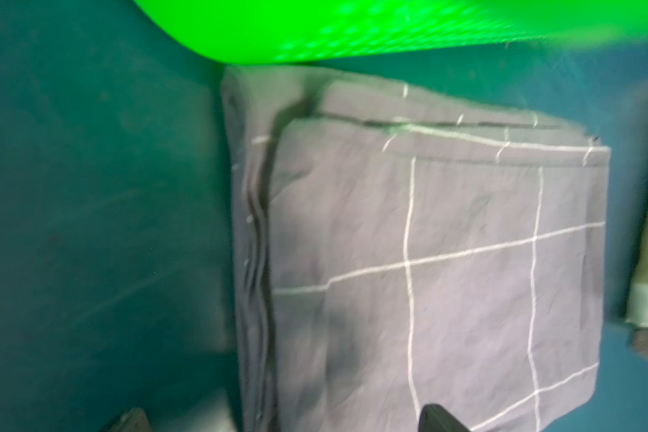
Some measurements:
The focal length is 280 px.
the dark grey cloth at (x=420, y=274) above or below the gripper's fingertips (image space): above
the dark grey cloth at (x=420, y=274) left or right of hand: right
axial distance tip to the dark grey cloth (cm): 4.1
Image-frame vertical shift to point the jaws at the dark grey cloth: up
